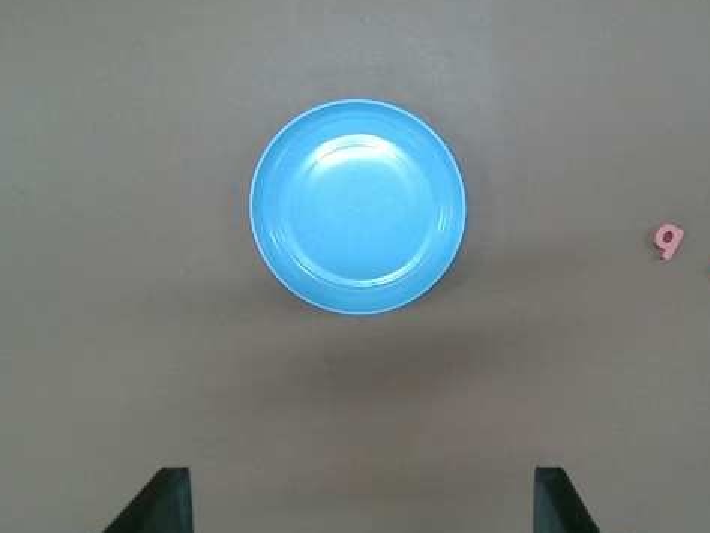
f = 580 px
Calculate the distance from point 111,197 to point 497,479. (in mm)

478 millimeters

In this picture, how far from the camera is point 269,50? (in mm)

About 535 millimeters.

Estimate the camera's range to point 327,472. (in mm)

It's about 609 millimeters away.

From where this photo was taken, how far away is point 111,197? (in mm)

Point 111,197 sits about 568 millimeters away.

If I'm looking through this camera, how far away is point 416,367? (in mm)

Roughly 583 millimeters from the viewpoint.

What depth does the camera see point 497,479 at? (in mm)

Around 601 millimeters.

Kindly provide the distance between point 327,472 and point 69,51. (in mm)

I get 474 millimeters.

